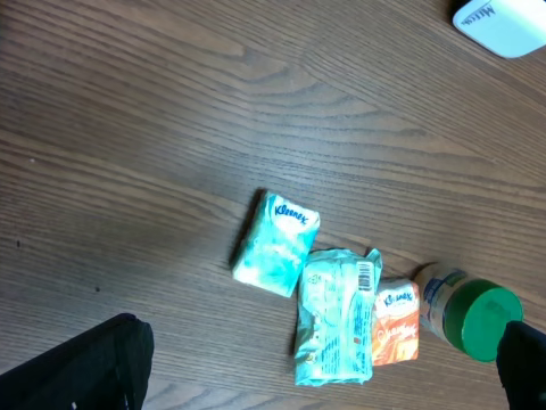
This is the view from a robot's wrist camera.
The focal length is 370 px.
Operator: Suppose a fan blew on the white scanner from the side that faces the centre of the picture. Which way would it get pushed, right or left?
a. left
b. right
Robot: b
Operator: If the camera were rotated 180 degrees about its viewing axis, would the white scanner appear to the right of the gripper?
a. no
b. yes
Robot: a
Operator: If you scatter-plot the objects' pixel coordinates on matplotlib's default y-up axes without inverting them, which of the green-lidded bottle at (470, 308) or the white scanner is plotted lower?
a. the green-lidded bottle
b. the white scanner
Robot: b
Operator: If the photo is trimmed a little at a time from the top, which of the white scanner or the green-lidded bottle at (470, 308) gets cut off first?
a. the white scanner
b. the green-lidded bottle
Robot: a
